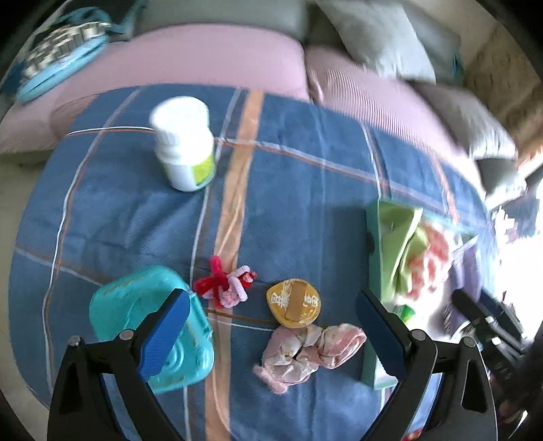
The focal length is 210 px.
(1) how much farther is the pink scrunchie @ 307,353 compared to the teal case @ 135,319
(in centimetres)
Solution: 6.9 cm
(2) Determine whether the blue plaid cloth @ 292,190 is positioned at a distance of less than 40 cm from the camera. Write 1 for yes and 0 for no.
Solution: 1
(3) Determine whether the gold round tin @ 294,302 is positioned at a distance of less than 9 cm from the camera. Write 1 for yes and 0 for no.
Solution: 0
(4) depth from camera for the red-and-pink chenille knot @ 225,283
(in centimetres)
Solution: 18.1 cm
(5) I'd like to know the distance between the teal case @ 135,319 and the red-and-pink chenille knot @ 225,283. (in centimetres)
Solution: 9.1 cm
